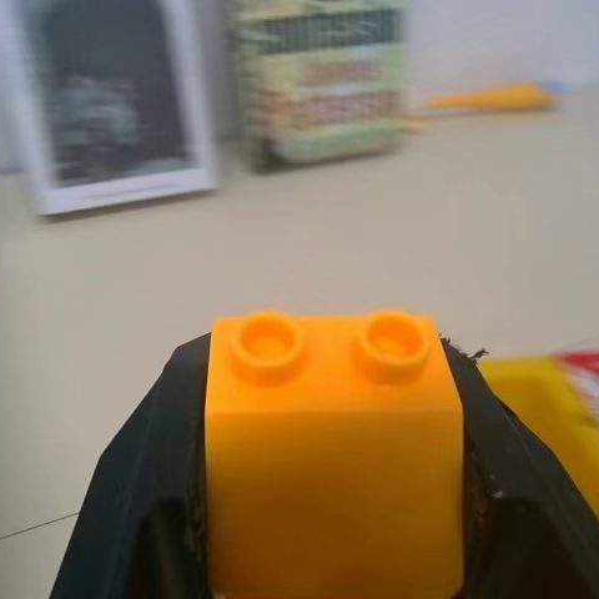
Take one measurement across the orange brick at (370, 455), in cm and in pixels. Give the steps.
True span: about 3.3 cm
Edges: (206, 455), (462, 455)
Span in pixels = 462 - 206 = 256 px
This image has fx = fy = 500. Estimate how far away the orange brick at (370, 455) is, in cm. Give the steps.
Distance = focal length * true span / span in pixels = 500 * 3.3 / 256 = 6.4 cm
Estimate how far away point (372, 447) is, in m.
0.064
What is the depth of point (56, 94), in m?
0.426
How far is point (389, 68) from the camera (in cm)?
51.6
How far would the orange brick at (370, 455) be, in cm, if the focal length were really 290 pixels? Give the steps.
Distance = focal length * true span / span in pixels = 290 * 3.3 / 256 = 3.7 cm
